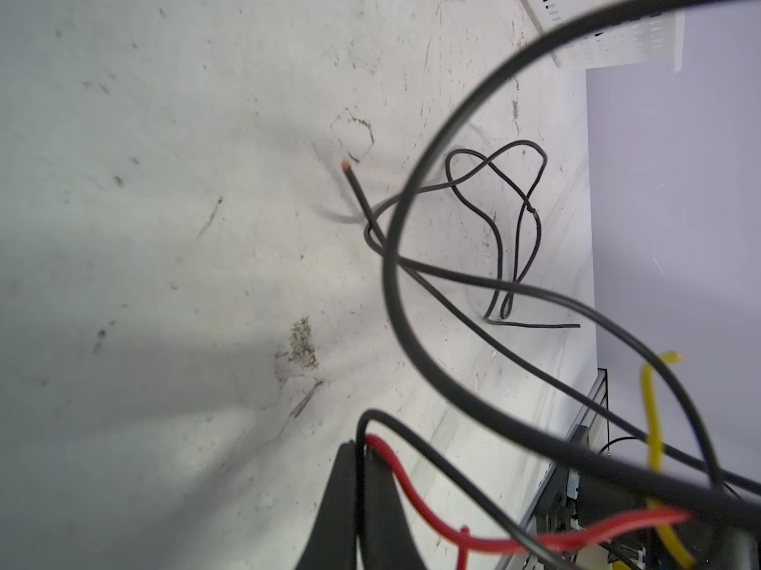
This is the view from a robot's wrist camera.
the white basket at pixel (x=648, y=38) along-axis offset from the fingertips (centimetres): 30
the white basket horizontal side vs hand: right
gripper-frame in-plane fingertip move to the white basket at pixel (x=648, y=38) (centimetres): 27 to the right; 14 up
